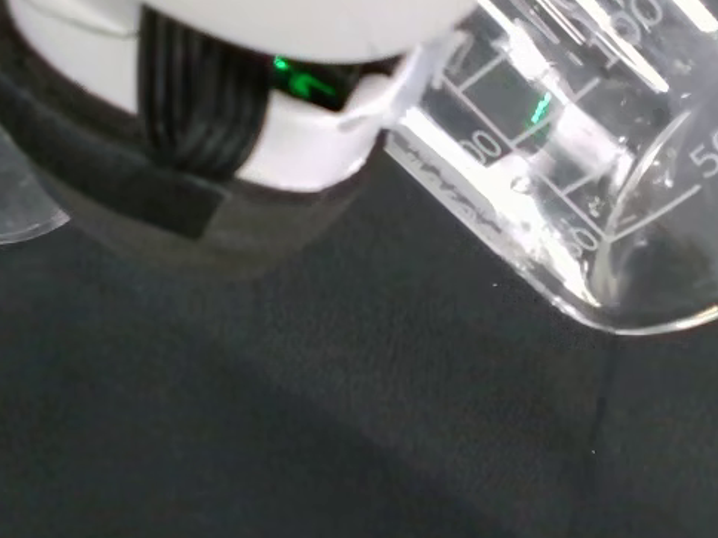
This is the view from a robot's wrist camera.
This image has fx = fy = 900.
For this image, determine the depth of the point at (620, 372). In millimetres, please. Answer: 314 mm
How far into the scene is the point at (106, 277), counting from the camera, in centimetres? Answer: 23.6 cm
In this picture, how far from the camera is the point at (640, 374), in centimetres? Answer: 31.8 cm
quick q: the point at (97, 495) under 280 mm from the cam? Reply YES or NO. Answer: YES
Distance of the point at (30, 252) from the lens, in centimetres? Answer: 22.9 cm
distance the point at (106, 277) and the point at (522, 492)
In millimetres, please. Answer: 140 mm
